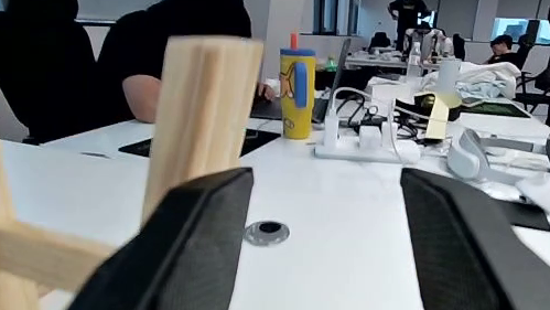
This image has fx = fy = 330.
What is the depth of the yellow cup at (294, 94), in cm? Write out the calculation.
Physical span: about 7.6 cm
Endpoints: (281, 94), (313, 94)
Apparent span = 313 - 281 = 32 px
Depth = focal length * physical span / apparent span = 330 * 7.6 / 32 = 78.4 cm
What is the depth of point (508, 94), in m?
1.473
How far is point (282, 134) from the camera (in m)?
0.855
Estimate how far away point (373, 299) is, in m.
0.320
